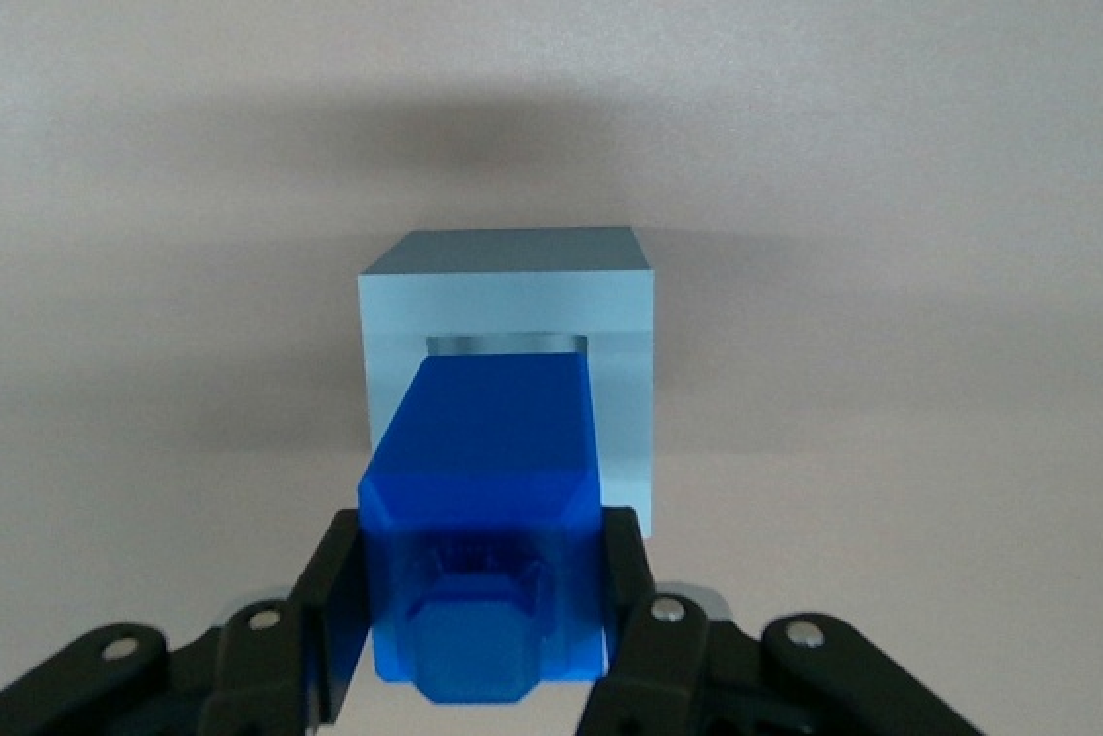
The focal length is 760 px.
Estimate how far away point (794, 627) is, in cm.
10.1
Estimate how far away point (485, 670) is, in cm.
12.9
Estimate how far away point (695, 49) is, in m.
0.292
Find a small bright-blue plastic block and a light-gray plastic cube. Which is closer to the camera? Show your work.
Small bright-blue plastic block: at (487, 531), depth ≈ 13.9 cm
Light-gray plastic cube: at (507, 310), depth ≈ 23.3 cm
Comparison: 13.9 < 23.3
Closer: small bright-blue plastic block
